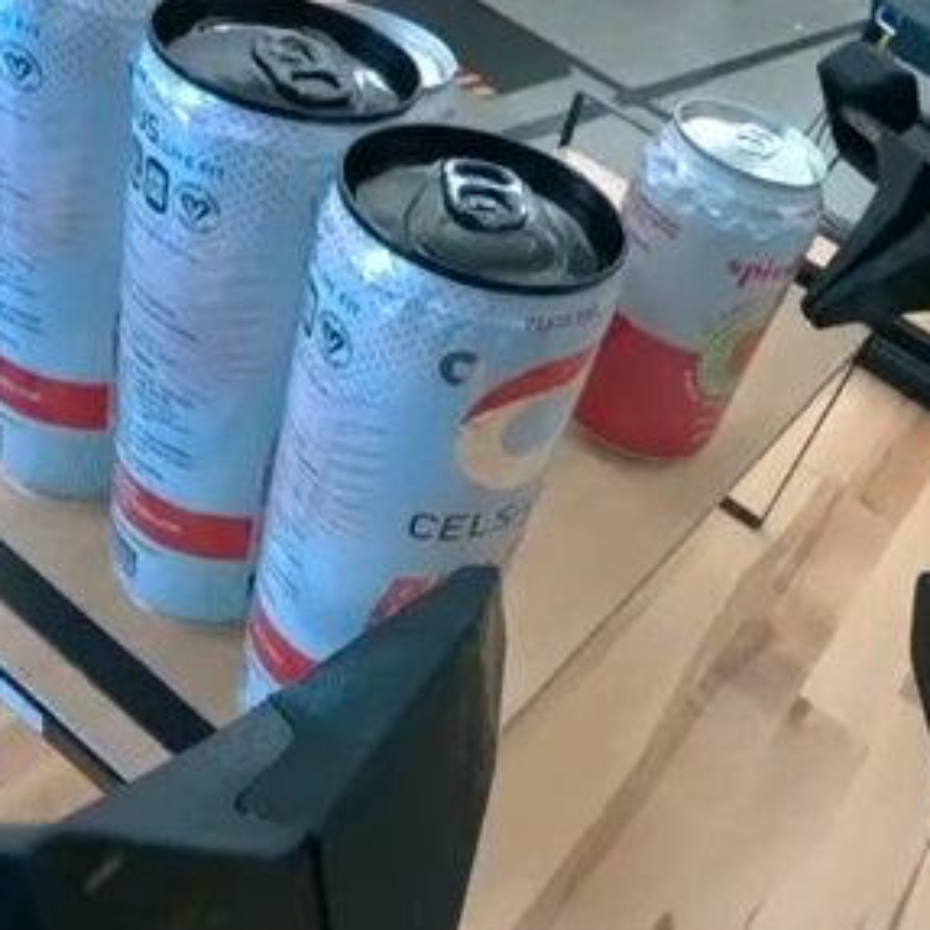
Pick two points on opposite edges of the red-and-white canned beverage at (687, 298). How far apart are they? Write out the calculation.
Physical size ≈ 12.9 cm
Opposite edges: (626, 453), (761, 116)
Size in the image = √((761 − 626)² + (453 − 116)²) = 363 px
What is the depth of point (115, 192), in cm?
23.7
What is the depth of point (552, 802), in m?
0.449
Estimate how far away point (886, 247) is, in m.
0.428
